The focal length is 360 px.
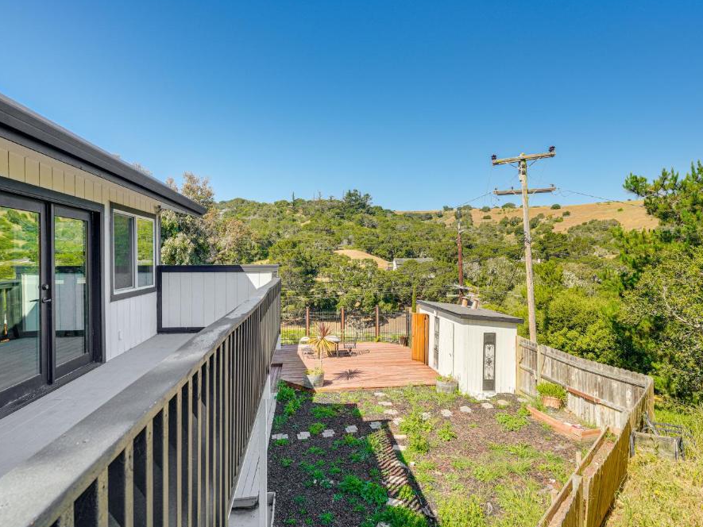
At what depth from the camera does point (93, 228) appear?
442 centimetres

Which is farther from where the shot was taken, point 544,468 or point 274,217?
point 274,217

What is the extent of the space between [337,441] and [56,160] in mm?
5448

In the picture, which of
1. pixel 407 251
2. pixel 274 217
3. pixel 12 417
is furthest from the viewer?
pixel 274 217

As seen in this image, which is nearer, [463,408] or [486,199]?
[463,408]

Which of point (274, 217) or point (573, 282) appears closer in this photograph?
point (573, 282)

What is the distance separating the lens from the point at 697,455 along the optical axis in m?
4.81

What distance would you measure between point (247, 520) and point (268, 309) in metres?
1.97

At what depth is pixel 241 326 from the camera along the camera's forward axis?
7.21ft

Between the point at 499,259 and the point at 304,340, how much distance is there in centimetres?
1693

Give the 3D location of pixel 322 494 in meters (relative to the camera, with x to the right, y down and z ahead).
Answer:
(-0.38, 3.03, 4.70)

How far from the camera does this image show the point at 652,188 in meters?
10.7

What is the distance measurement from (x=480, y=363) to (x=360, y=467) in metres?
4.56

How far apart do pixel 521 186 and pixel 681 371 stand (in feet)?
19.7

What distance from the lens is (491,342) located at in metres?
8.79

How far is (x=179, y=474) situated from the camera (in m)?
1.12

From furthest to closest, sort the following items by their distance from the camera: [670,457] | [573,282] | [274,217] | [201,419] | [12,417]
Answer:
[274,217] → [573,282] → [670,457] → [12,417] → [201,419]

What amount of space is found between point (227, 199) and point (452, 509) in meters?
43.3

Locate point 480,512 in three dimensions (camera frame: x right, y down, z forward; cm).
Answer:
(160, 305, 432)

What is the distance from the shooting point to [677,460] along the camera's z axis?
15.5ft

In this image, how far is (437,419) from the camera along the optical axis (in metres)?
7.06

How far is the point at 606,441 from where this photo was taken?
18.0 feet

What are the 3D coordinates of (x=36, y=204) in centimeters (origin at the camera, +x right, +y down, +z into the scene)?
(-292, -55, 345)
